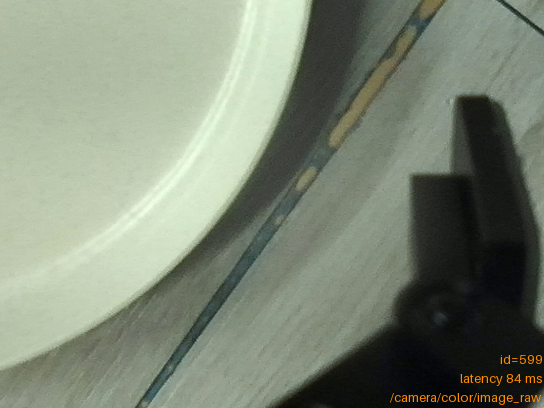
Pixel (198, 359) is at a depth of 31.0 cm.
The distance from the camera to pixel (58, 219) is 28.7 cm.
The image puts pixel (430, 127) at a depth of 28.7 cm.
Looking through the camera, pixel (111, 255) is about 29.2 cm away.
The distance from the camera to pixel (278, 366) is 31.3 cm.
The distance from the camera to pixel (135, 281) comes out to 29.0 cm.
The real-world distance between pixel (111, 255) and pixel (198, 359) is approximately 4.6 cm.
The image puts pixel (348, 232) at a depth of 29.8 cm.
